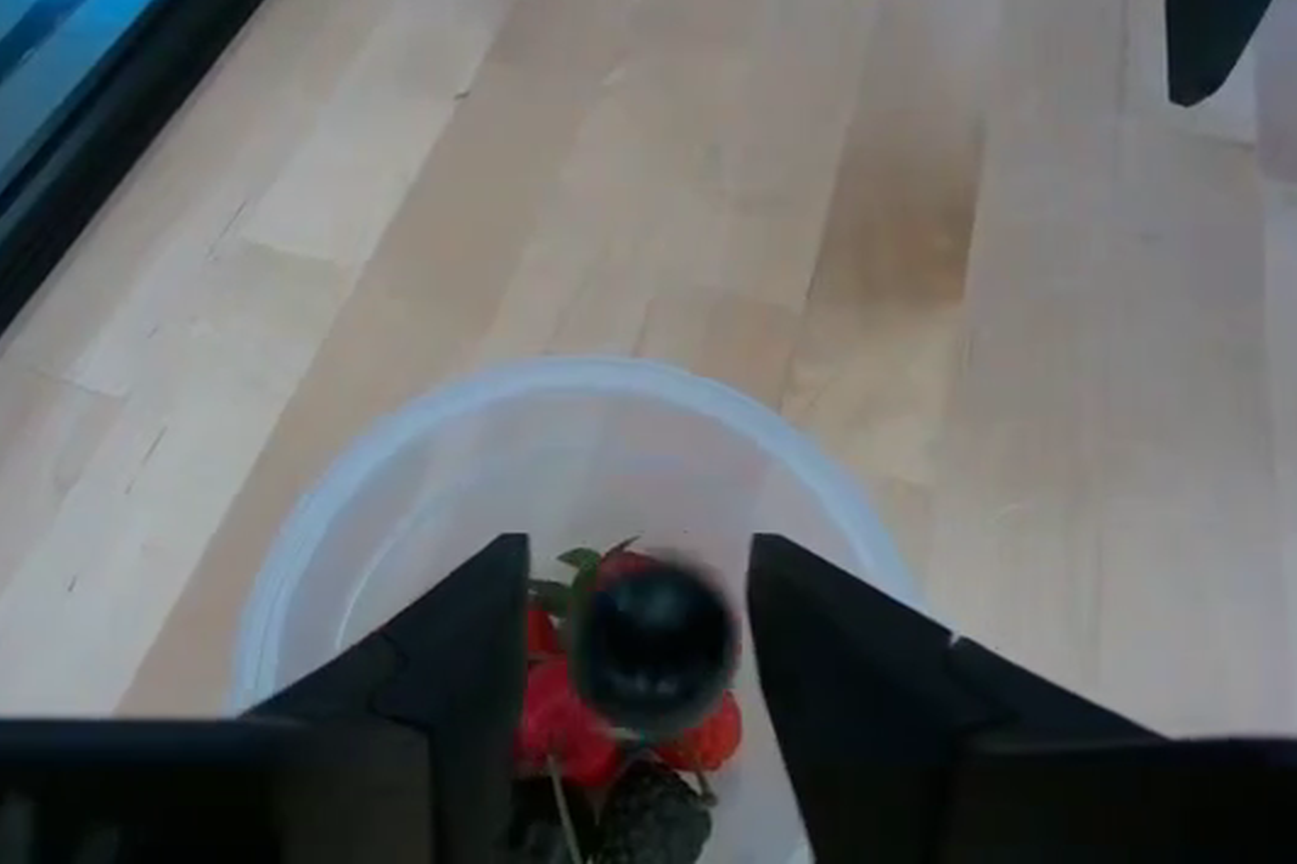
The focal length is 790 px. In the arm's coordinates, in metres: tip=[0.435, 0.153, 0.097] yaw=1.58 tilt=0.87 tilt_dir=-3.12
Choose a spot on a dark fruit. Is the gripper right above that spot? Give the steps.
Dark fruit: at (655, 823)
Where the gripper would land: (622, 710)
Offset right in the picture: about 0.006 m
Offset up in the picture: about -0.027 m
Picture right, in the arm's axes = (cos(yaw), sin(yaw)) = (cos(1.58), sin(1.58)) = (-0.009, 1.000)
Picture up, in the arm's axes = (-sin(yaw), cos(yaw)) = (-1.000, -0.009)
Move = offset right * picture right + offset up * picture up = 0.006 * (-0.009, 1.000) + (-0.027) * (-1.000, -0.009) = (0.027, 0.006) m
Target = tip + move = (0.435, 0.153) + (0.027, 0.006) = (0.462, 0.159) m
Length of the move = sqrt(0.027^2 + 0.006^2) = 0.028 m
Lined up (within 0.02 m)? 0.028 >= 0.02, so no
